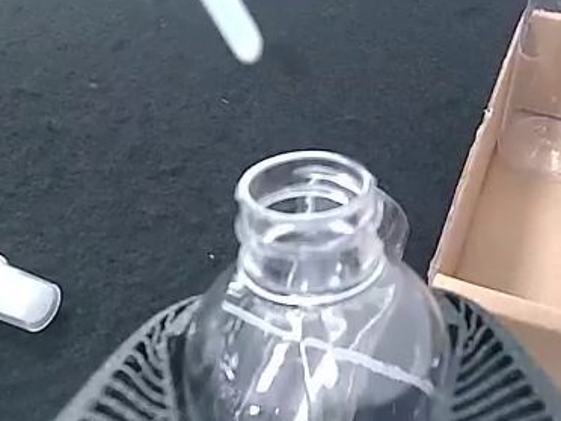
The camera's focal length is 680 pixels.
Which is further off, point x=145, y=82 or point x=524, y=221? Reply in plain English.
Point x=145, y=82 is more distant.

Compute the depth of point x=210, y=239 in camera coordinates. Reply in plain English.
I'd estimate 11.1in.

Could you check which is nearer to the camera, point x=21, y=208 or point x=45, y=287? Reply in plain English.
Point x=45, y=287 sits closer.

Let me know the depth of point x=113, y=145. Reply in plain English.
Approximately 12.5in.

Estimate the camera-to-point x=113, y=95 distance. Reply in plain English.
Estimated at 13.3in.

